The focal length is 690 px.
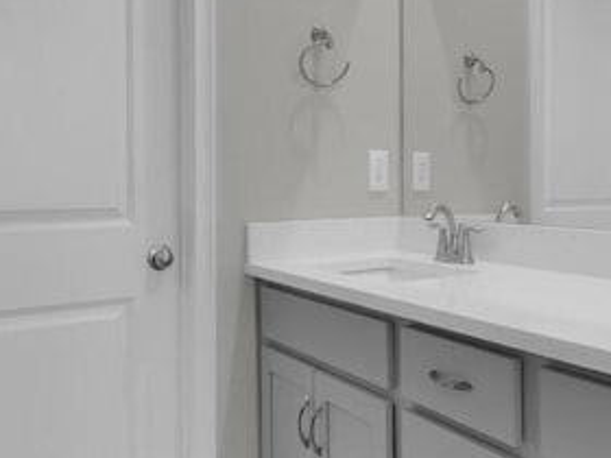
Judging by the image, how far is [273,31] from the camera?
179cm

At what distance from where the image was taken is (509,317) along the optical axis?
1008 mm

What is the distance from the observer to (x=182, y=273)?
180 centimetres

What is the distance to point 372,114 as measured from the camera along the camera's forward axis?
6.45ft

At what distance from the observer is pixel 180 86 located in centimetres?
176

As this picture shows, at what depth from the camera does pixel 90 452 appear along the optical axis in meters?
1.73

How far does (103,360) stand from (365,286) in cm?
72

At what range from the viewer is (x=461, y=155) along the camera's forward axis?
5.96ft

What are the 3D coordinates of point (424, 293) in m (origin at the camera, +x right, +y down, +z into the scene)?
(0.23, 0.12, 1.29)

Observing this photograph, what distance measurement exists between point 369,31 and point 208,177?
25.3 inches

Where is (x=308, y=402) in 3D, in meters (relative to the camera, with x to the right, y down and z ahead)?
(0.02, 0.38, 1.59)

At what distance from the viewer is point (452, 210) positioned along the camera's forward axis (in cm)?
186

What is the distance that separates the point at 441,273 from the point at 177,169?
705mm

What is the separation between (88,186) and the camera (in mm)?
1677

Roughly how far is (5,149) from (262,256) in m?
0.62

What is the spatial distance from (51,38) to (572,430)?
4.44ft

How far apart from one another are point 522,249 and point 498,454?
70 centimetres

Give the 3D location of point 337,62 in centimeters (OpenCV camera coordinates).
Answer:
(9, -46, 190)
